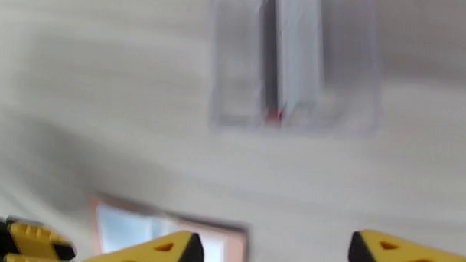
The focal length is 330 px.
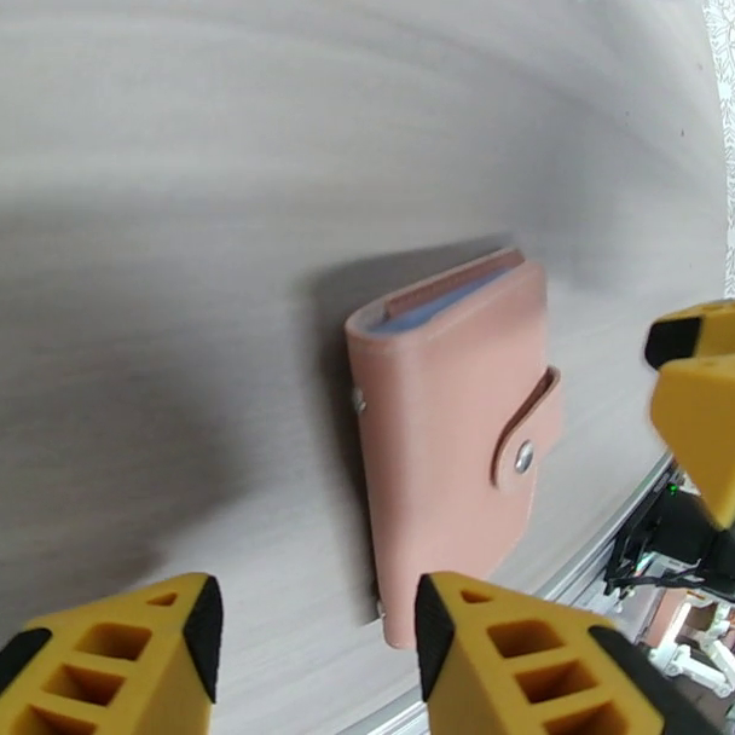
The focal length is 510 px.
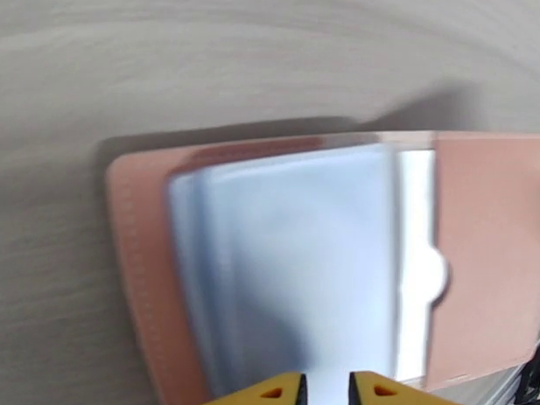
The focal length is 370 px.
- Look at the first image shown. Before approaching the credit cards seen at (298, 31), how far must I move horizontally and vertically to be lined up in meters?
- Right by 0.006 m, up by 0.035 m.
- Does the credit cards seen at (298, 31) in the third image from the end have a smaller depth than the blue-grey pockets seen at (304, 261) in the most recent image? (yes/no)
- No.
